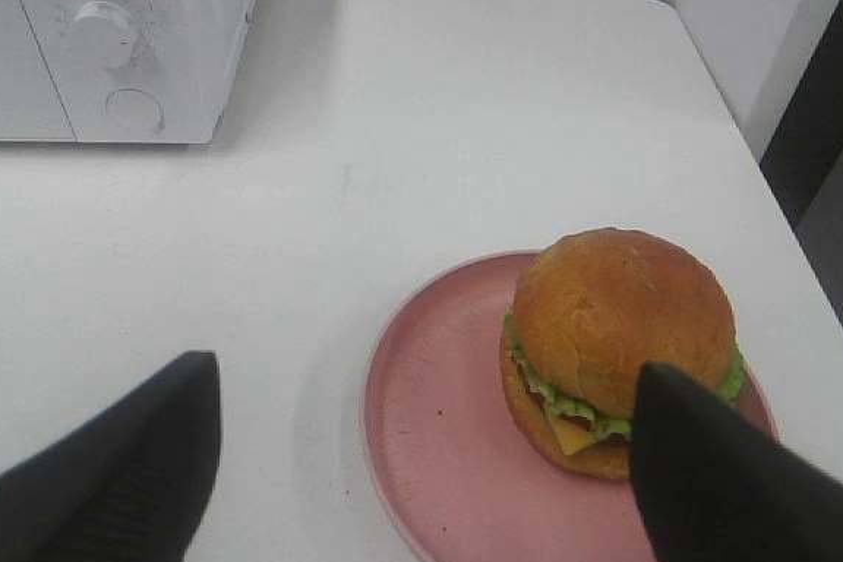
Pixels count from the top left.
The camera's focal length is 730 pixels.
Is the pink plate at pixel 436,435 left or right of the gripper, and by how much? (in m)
Right by 0.005 m

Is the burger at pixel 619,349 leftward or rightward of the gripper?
Right

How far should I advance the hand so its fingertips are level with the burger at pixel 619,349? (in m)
Around 0.169 m

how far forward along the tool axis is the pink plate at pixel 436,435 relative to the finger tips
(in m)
Around 0.209 m

